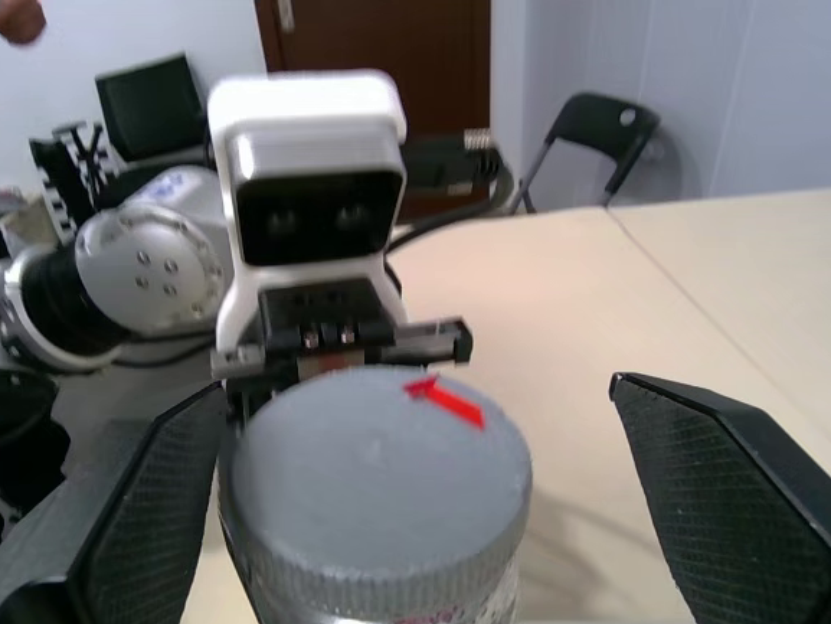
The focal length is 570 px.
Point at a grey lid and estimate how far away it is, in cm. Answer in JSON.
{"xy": [376, 507], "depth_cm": 8.2}
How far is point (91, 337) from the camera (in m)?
0.282
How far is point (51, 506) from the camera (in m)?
0.062
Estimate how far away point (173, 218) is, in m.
0.241
